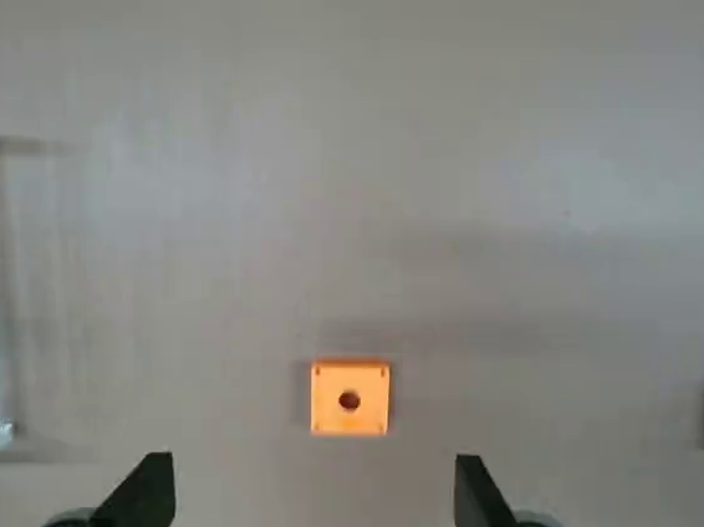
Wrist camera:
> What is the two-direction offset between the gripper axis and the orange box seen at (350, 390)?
To center the orange box seen at (350, 390) on the tool axis, the gripper moves 1.0 centimeters to the right and 7.7 centimeters down.
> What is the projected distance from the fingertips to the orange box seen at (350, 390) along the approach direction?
The forward offset of the orange box seen at (350, 390) from the gripper's fingertips along the approach axis is 32.2 centimeters.
